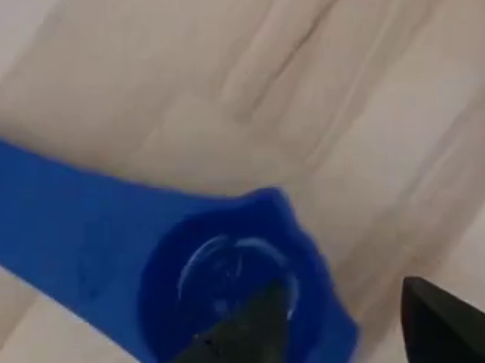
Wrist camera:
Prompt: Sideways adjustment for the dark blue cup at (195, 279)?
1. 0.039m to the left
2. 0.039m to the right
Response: 1

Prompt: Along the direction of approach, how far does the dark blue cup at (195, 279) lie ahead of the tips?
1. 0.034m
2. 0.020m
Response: 2

